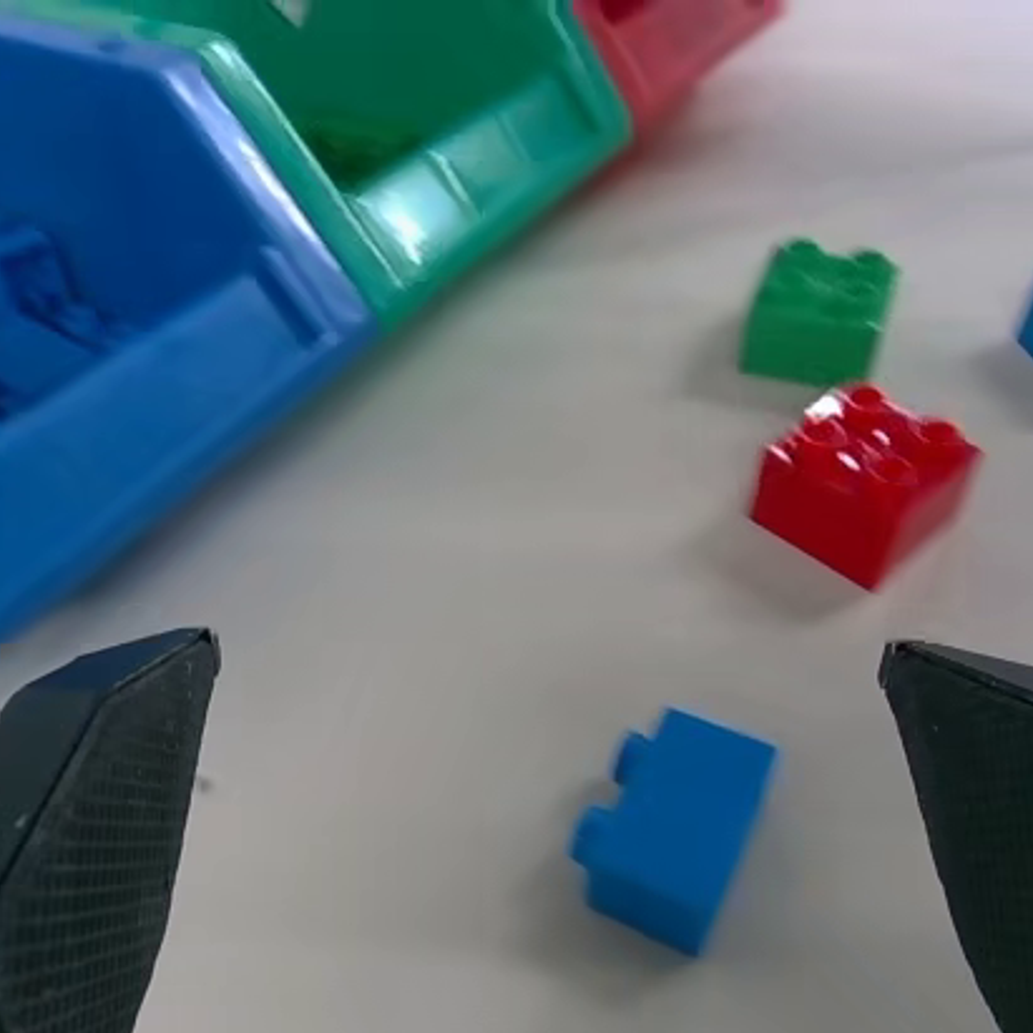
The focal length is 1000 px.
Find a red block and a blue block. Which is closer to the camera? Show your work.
Red block: at (870, 476), depth ≈ 19.8 cm
Blue block: at (659, 855), depth ≈ 15.0 cm
Depths: 15.0 < 19.8
Closer: blue block
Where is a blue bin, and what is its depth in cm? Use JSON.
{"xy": [6, 287], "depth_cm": 25.6}
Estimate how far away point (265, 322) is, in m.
0.211
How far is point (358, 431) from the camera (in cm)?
24.8
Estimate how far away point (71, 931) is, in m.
0.067
